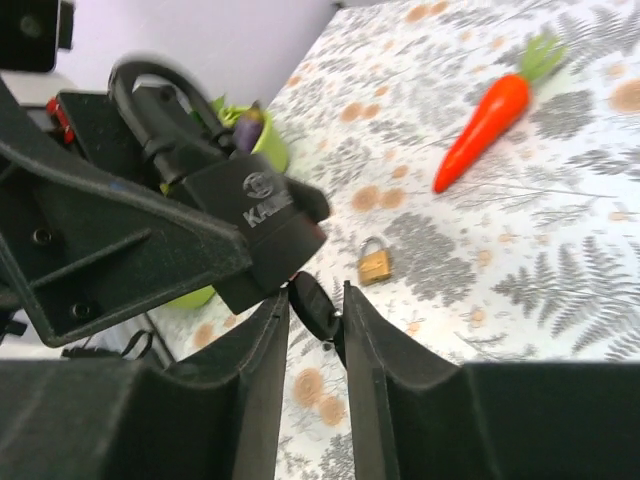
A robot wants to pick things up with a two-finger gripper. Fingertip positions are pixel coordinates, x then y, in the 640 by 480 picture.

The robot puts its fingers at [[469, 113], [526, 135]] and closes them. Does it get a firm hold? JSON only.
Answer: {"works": true}

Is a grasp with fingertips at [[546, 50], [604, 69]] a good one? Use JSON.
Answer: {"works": false, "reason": "slips"}

